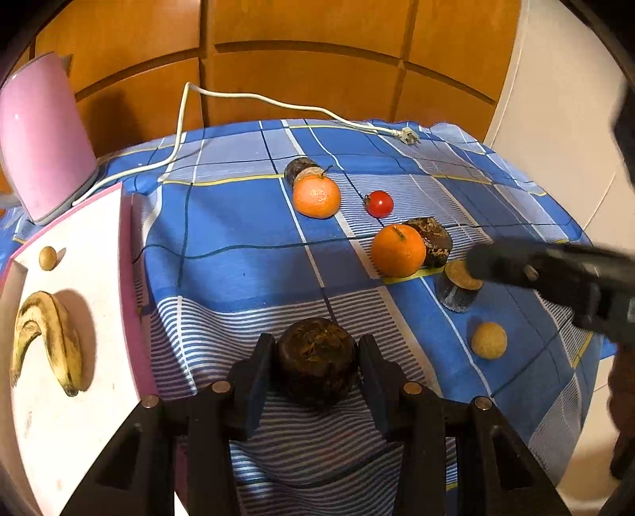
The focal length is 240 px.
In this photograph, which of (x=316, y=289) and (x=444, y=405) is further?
(x=316, y=289)

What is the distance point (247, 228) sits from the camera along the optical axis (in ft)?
0.624

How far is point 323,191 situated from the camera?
19.0cm

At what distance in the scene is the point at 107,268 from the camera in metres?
0.129

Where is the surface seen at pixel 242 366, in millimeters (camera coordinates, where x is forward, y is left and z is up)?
(88, 29, -36)

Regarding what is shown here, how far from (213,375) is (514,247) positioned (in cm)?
15.2

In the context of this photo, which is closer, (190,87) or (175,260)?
(175,260)

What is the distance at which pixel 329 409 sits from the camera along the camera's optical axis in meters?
0.105

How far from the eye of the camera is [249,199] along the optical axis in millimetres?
215

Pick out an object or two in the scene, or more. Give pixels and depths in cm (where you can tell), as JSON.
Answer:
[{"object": "pink kettle", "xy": [39, 138]}, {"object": "plug", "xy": [408, 137], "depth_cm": 37.1}, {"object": "dark brown round fruit", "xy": [316, 357], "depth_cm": 10.0}, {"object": "small tan fruit", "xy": [48, 258]}, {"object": "blue checked cloth", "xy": [238, 226], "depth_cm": 19.0}, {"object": "tan ball", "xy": [489, 340], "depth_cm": 12.4}]

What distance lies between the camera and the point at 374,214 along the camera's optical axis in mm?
214

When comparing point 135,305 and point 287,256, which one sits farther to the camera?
point 287,256

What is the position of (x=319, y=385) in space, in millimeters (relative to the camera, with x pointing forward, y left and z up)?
(96, -2, -46)

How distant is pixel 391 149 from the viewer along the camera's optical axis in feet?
1.134

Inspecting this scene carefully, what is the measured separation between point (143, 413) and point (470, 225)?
1.033ft

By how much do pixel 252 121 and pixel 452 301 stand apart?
1.320 ft

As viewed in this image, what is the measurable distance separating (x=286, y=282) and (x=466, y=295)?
12.5 centimetres

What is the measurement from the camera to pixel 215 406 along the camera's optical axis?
63 millimetres
